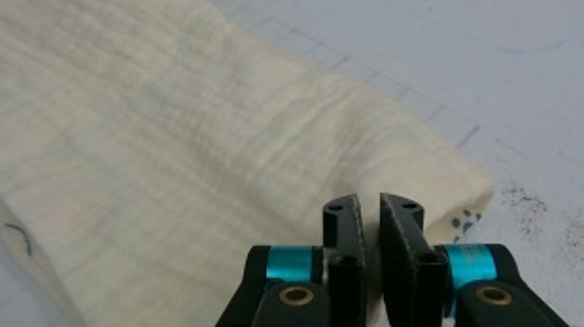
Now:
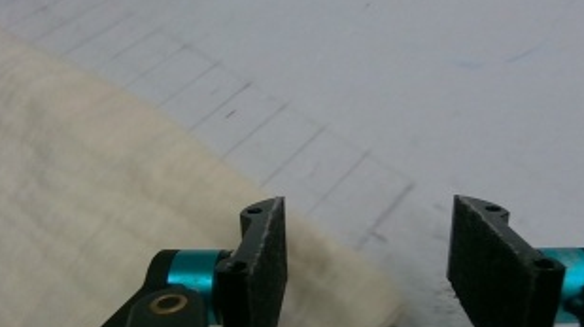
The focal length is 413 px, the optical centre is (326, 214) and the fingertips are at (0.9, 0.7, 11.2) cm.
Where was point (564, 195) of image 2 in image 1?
out of view
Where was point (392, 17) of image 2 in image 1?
[451, 16]
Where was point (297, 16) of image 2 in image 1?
[378, 12]
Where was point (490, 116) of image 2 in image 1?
[531, 85]
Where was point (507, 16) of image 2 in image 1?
[540, 17]
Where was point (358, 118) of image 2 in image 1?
[433, 82]
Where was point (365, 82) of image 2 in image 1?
[436, 59]
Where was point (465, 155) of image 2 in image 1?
[515, 110]
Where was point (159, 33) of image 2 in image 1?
[272, 20]
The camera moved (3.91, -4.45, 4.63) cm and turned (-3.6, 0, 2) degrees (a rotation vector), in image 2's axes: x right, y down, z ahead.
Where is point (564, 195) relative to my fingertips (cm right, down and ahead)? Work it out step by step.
Match in image 1: out of view, so can't triangulate
Estimated depth ≈ 13.6 cm
Right of the camera = (x − centre x) × depth / focal length = (564 − 326) × 13.6 / 413 = 7.8 cm
Down from the camera = (y − centre y) × depth / focal length = (195 − 214) × 13.6 / 413 = -0.6 cm
Offset = (right, down, depth) − fingertips = (7.8, -0.6, 13.6) − (0.9, 0.7, 11.2) = (6.9, -1.3, 2.4) cm
If I closed now, would that point be between the fingertips? no
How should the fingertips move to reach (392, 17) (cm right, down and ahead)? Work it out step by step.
Match in image 1: (451, 16)
Lens distortion: small
Corrected for the turn = (451, 16) rotated by (3.6, 0, -2) degrees = (448, -21)
Parallax in x = 448 − 392 = 56 px
Pixels from centre = 448 − 326 = 122 px
Depth = (focal length × move right − pixels from centre × move ahead) / parallax = (413 × 3.91 − 122 × 4.63) / 56 = (1614.83 − 564.86) / 56 = 1049.97 / 56 = 18.7 cm
Right of the camera = (x − centre x) × depth / focal length = (392 − 326) × 18.7 / 413 = 3.0 cm
Down from the camera = (y − centre y) × depth / focal length = (17 − 214) × 18.7 / 413 = -8.9 cm
Offset = (right, down, depth) − fingertips = (3.0, -8.9, 18.7) − (0.9, 0.7, 11.2) = (2.1, -9.6, 7.5) cm
If I closed now, would that point be between the fingertips? no
